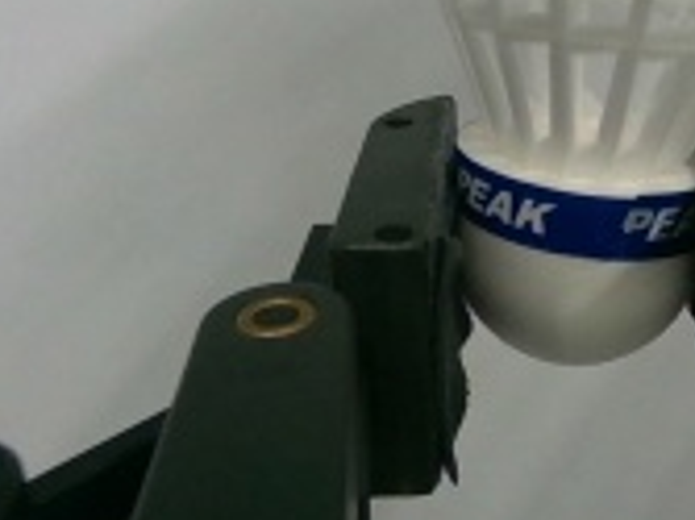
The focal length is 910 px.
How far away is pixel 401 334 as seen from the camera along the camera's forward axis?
8.3 cm

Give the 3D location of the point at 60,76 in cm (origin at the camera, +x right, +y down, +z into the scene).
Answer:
(-5.5, -3.6, 18.7)

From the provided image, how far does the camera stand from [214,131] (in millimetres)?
183

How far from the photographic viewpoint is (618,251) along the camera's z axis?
89 millimetres

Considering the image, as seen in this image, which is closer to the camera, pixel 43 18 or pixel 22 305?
pixel 22 305

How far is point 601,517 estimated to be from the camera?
0.155 metres

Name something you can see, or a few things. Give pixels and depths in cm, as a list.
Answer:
- white plastic shuttlecock (588,2): 7.7 cm

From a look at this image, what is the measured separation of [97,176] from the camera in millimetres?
180

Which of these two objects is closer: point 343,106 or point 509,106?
point 509,106

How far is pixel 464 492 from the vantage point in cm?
15.7

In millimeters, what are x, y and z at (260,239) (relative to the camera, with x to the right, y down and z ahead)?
(-15, -4, 175)

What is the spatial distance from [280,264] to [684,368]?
0.256ft

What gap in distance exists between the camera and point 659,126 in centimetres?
8.4

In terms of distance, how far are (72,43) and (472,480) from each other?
11.6 cm

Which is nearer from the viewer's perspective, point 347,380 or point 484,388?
point 347,380

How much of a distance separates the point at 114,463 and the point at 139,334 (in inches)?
3.61

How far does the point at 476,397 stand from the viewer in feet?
0.535

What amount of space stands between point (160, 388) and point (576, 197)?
99mm
